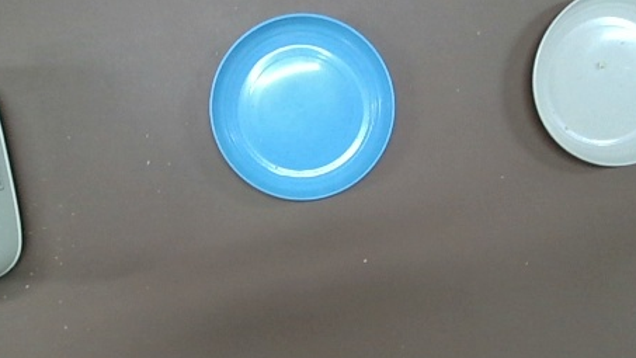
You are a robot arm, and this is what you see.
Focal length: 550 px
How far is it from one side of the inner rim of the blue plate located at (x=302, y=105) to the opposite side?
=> 18.4 cm
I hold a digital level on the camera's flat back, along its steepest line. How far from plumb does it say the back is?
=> 80°
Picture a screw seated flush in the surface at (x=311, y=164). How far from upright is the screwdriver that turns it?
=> 4°
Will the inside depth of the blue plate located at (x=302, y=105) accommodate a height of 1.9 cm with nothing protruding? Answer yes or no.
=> no
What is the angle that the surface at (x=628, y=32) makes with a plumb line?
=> 88°
